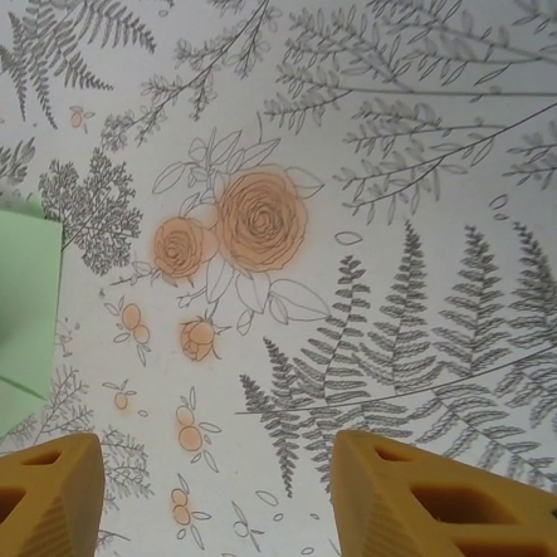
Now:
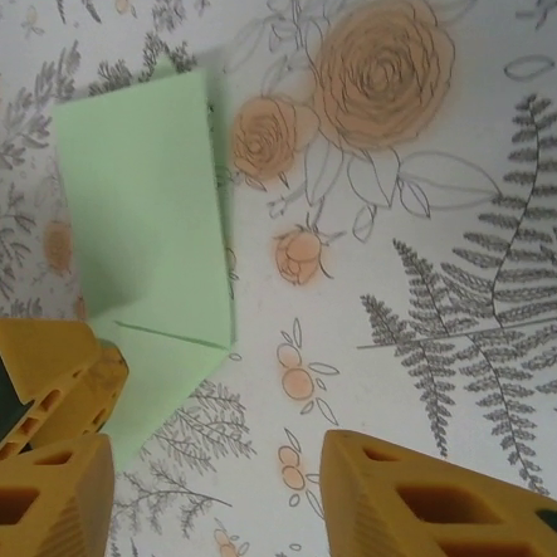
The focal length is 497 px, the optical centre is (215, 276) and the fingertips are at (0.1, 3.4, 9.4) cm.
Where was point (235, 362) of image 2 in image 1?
[143, 418]
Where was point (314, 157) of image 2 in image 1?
[214, 269]
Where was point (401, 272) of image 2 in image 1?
[267, 360]
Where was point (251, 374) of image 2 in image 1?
[154, 429]
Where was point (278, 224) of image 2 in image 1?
[184, 313]
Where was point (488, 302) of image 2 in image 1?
[321, 388]
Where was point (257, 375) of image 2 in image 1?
[159, 429]
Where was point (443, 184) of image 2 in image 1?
[296, 303]
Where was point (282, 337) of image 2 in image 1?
[181, 400]
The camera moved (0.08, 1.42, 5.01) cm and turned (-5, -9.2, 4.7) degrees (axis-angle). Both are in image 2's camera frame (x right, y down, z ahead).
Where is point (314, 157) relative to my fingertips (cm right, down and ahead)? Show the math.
In image 1: (214, 269)
Lens distortion: small
Without the rotation = (214, 269) rotated by (5, 9.2, -4.7) degrees = (292, 222)
Shift in y = 222 − 157 = 65 px
Pixels from centre = 222 − 276 = -54 px
Depth = (focal length × move down − pixels from centre × move ahead) / shift = (497 × 1.42 − (-54) × 5.01) / 65 = (705.74 − (-270.54)) / 65 = 976.28 / 65 = 15.0 cm
Right of the camera = (x − centre x) × depth / focal length = (314 − 215) × 15.0 / 497 = 3.0 cm
Down from the camera = (y − centre y) × depth / focal length = (157 − 276) × 15.0 / 497 = -3.6 cm
Offset = (right, down, depth) − fingertips = (3.0, -3.6, 15.0) − (0.1, 3.4, 9.4) = (2.9, -7.0, 5.6) cm
Between the fingers? no
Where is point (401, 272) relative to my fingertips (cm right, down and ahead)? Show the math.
In image 1: (267, 360)
Lens distortion: small
Without the rotation = (267, 360) rotated by (5, 9.2, -4.7) degrees = (354, 310)
Shift in x = 354 − 401 = -47 px
Pixels from centre = 354 − 215 = 139 px
Depth = (focal length × move right − pixels from centre × move ahead) / shift = (497 × 0.08 − 139 × 5.01) / (-47) = (39.76 − 696.39) / (-47) = -656.63 / (-47) = 14.0 cm
Right of the camera = (x − centre x) × depth / focal length = (401 − 215) × 14.0 / 497 = 5.2 cm
Down from the camera = (y − centre y) × depth / focal length = (272 − 276) × 14.0 / 497 = -0.1 cm
Offset = (right, down, depth) − fingertips = (5.2, -0.1, 14.0) − (0.1, 3.4, 9.4) = (5.1, -3.5, 4.6) cm
Between the fingers? no
